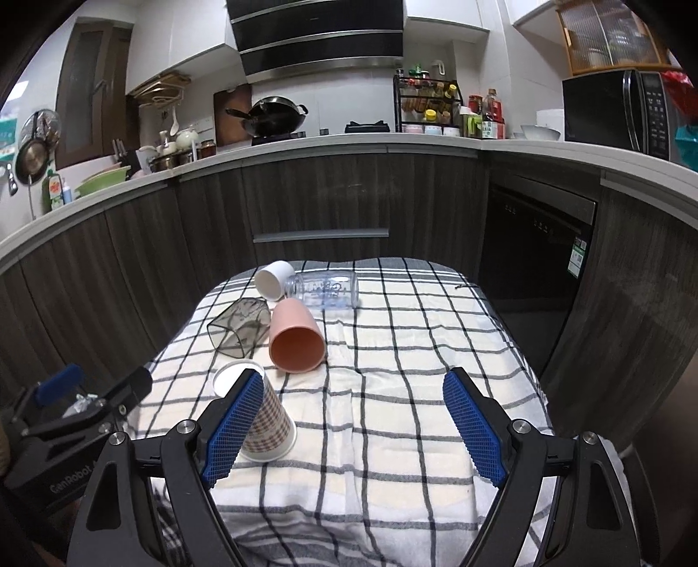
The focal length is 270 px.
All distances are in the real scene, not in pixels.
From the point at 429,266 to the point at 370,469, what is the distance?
49.8 centimetres

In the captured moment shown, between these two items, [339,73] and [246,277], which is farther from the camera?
[339,73]

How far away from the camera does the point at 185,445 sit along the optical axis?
6.3 centimetres

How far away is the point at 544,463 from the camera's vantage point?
52mm

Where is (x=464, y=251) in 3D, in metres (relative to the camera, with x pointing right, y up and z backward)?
(0.489, 0.215, -1.092)

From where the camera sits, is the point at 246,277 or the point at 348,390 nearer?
the point at 348,390

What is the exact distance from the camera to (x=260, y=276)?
0.510m

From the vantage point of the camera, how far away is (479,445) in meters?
0.074

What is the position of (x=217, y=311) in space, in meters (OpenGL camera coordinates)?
(-0.276, -0.023, -0.501)

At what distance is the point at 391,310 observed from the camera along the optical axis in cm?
47.8

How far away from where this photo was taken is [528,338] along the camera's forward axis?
27.28 inches

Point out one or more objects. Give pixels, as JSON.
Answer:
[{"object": "clear glass jar", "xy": [322, 290]}]

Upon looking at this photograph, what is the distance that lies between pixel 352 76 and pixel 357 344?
1.547 meters

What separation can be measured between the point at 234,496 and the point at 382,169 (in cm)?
106.0

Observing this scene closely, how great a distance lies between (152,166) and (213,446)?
76.60 inches

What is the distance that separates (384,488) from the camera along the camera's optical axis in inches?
8.23

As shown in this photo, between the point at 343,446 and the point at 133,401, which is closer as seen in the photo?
the point at 133,401

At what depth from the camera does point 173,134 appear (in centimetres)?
120.1
